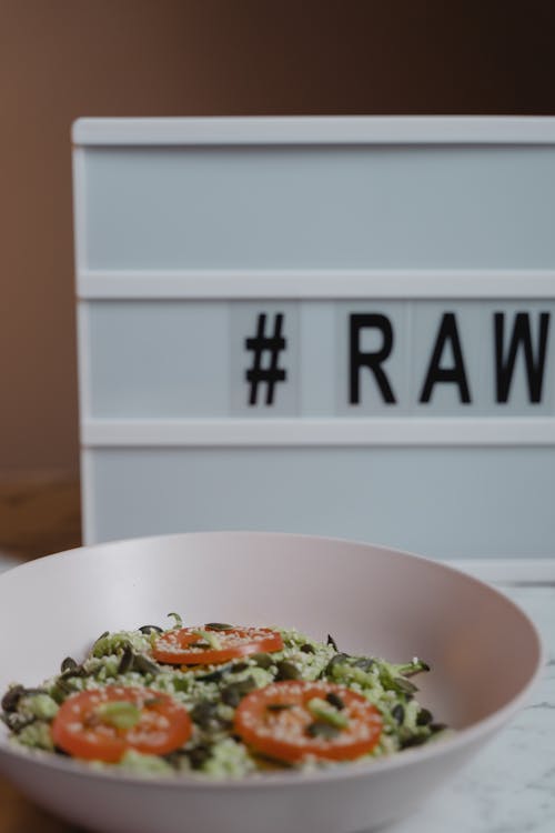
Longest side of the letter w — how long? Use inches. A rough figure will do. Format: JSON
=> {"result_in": 2}
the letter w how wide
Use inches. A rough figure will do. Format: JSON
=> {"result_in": 1}
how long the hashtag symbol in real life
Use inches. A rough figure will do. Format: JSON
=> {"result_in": 2}
